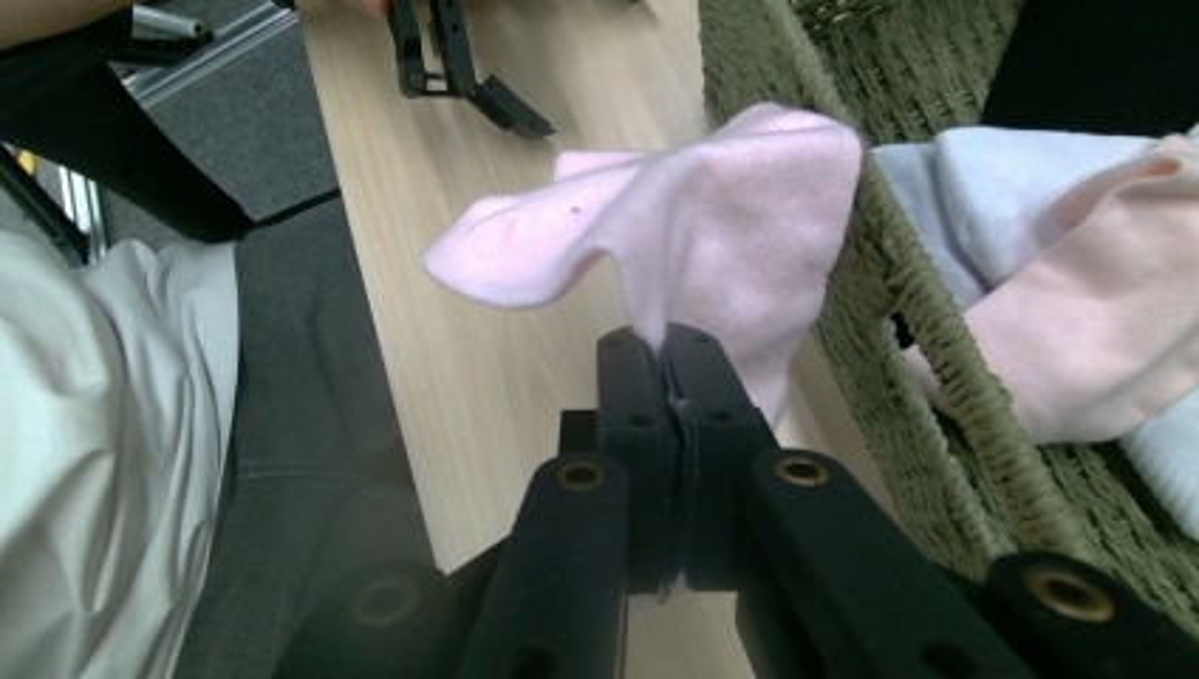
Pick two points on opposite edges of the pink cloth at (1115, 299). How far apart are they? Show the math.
Real size ~ 7.9 cm
Opposite edges: (1062, 196), (1168, 402)
Size in pixels = sqrt((1168 - 1062)**2 + (402 - 196)**2) = 232 px
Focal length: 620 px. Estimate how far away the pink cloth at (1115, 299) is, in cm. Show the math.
Distance = focal length * real size / size in pixels = 620 * 7.9 / 232 = 21.1 cm
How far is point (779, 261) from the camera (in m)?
0.130
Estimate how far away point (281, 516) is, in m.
0.387
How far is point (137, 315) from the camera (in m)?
0.386
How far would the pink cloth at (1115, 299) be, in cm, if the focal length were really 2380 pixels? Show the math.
Distance = focal length * real size / size in pixels = 2380 * 7.9 / 232 = 81.0 cm
